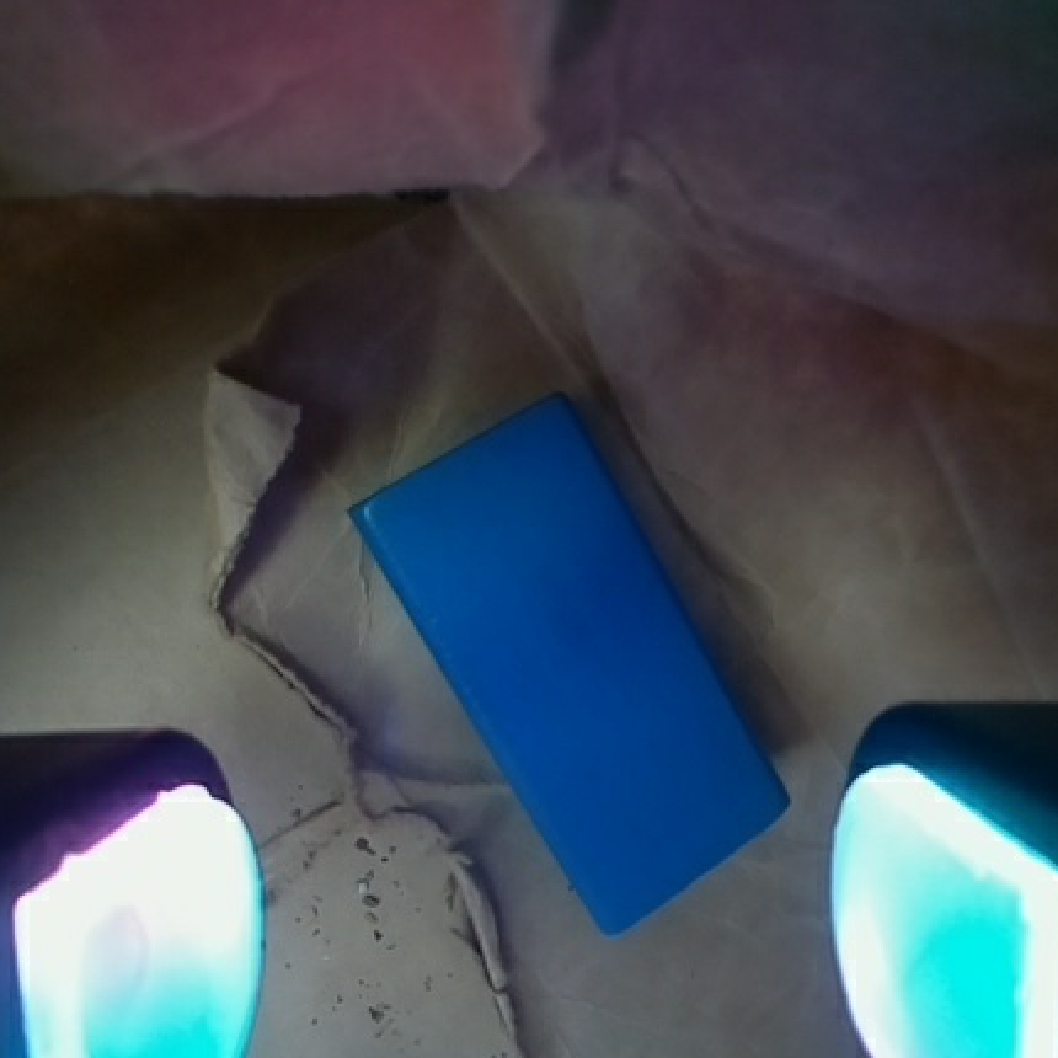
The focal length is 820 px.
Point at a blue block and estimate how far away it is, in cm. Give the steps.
Location: (515, 554)
Opposite edges: (456, 452), (702, 872)
Apparent span = sqrt((702 - 456)^2 + (872 - 452)^2) = 487 px
Actual span: about 6.7 cm
Depth = focal length * actual span / apparent span = 820 * 6.7 / 487 = 11.3 cm
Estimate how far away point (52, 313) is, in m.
0.120
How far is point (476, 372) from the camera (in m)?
0.121
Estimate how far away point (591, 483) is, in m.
0.112
